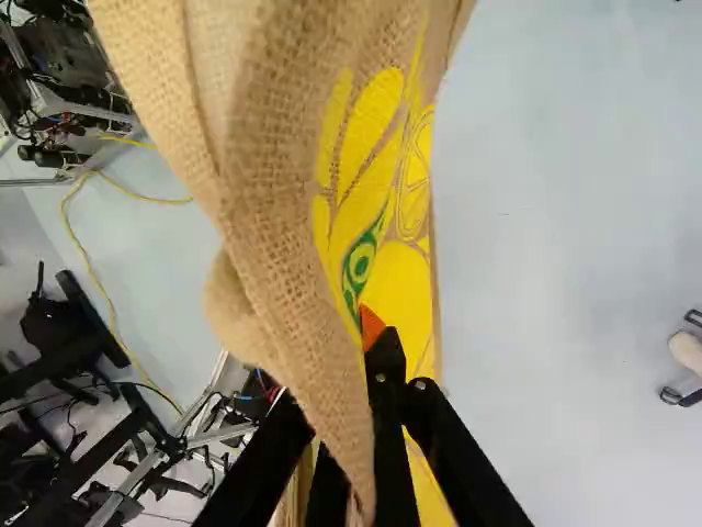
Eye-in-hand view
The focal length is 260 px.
**Question:** Estimate the distance between the camera and the spot at (x=105, y=257). Report lengths in feet. Roughly is fine.
**Answer:** 4 ft

**Question:** Estimate the distance between the camera and the spot at (x=547, y=508).
[A] 17 ft
[B] 2 ft
[C] 9 ft
[D] 5 ft
**Answer:** D

**Question:** Estimate the distance between the camera and the spot at (x=116, y=430).
[A] 3 ft
[B] 1 ft
[C] 5 ft
**Answer:** C

**Question:** Estimate the distance between the camera and the spot at (x=632, y=300). Report lengths in feet. Roughly is fine.
**Answer:** 3 ft

